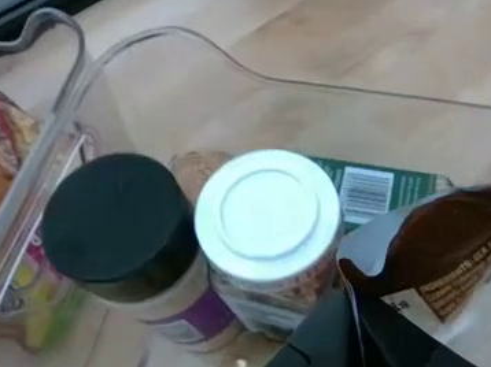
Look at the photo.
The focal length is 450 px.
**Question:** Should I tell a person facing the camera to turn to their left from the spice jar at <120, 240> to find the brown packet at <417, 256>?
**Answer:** yes

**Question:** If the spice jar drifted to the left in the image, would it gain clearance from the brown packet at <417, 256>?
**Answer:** yes

